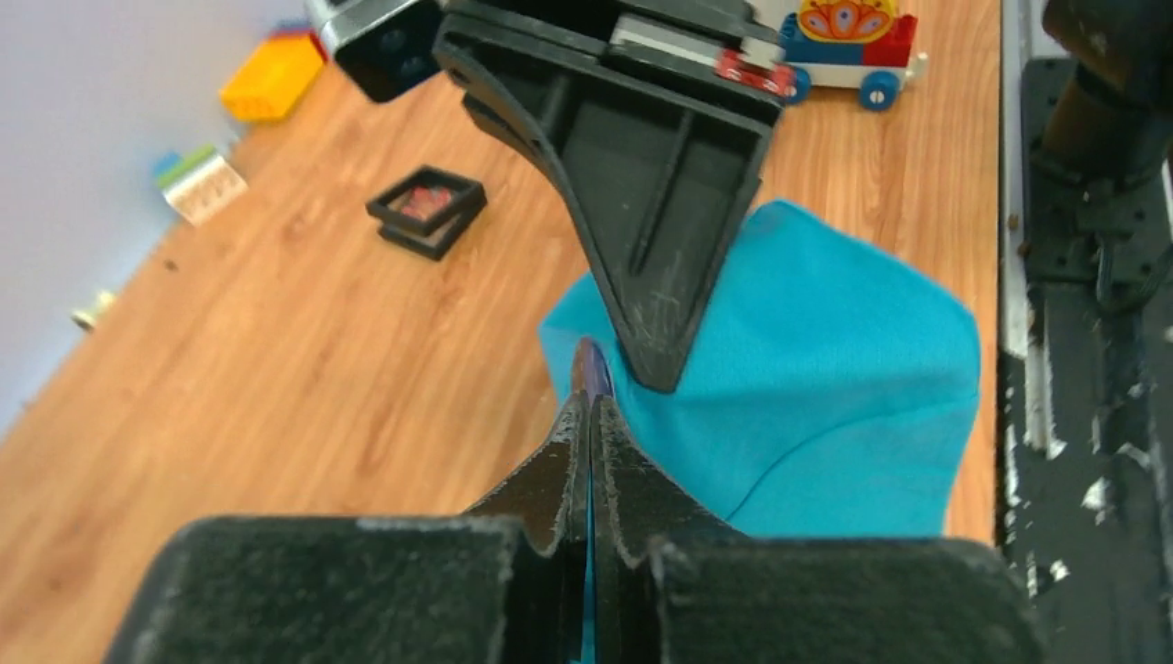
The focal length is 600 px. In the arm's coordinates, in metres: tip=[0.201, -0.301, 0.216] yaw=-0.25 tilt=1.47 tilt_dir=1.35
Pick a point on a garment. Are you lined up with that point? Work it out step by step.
Garment: at (808, 432)
Going straight down, the gripper lands at: (682, 575)
Offset right in the image ≈ 0.058 m
Offset up in the image ≈ 0.016 m
Image right, in the arm's axes = (cos(yaw), sin(yaw)) = (cos(-0.25), sin(-0.25)) = (0.969, -0.247)
Image up, in the arm's axes = (-sin(yaw), cos(yaw)) = (0.247, 0.969)
Move = offset right · image right + offset up · image up = 0.058 · (0.969, -0.247) + 0.016 · (0.247, 0.969) = (0.060, 0.001) m
Goal = tip + move = (0.201, -0.301) + (0.060, 0.001) = (0.261, -0.300) m
Distance to move = √(0.060² + 0.001²) = 0.060 m
Lined up (within 0.02 m)? 0.060 ≥ 0.02, so no
